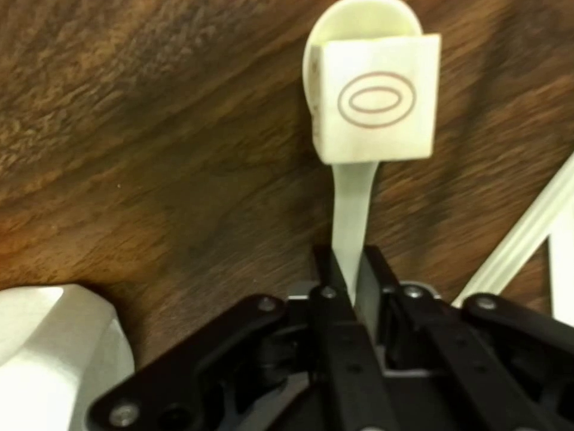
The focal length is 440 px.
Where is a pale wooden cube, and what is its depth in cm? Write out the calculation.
Pixel: (374, 75)
Endpoints: (372, 39), (380, 160)
Span in pixels = sqrt((380 - 372)**2 + (160 - 39)**2) = 121 px
Real span ~ 3.1 cm
Distance from the camera = focal length * real span / span in pixels = 440 * 3.1 / 121 = 11.3 cm
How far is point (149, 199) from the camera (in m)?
0.169
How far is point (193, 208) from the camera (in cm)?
17.0
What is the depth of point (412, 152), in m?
0.121
